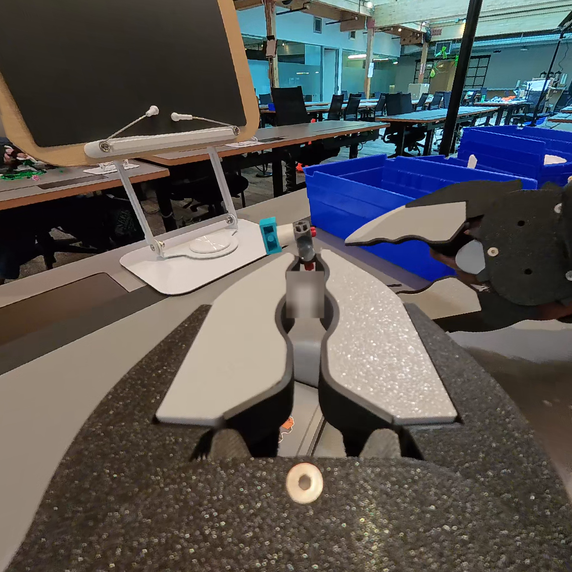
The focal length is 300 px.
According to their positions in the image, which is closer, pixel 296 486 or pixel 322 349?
pixel 296 486

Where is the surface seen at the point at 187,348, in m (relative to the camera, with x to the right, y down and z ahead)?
(-0.026, 0.016, 0.083)

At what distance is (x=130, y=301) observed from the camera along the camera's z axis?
0.378 metres

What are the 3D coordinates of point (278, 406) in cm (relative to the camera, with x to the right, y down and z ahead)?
(-0.1, 2.9, 7.3)

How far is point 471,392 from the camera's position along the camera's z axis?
0.067m

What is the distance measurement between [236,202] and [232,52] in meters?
2.949

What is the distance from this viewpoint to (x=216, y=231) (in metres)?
0.530

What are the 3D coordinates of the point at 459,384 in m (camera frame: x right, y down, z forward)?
(0.041, 0.023, 0.068)

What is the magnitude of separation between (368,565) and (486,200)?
0.701 ft

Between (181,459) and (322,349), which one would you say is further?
(322,349)

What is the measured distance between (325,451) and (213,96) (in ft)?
1.596

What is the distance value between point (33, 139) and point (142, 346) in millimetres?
248

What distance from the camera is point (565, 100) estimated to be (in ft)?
14.720

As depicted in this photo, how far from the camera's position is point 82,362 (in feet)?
0.975

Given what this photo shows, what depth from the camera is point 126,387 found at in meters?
0.073

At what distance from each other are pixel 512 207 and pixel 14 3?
19.05 inches

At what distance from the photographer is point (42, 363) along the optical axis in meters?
0.299

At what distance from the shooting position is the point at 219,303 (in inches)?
3.84

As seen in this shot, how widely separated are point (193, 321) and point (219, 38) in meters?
0.525

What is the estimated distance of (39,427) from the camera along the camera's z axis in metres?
0.244
